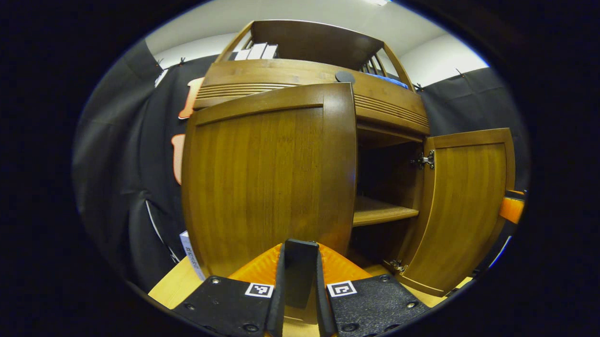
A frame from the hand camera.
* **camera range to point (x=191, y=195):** 19.4 centimetres
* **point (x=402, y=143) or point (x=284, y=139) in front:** Point (x=284, y=139)
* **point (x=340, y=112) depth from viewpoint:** 15.0 centimetres
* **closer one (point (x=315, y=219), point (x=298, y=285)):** Point (x=298, y=285)
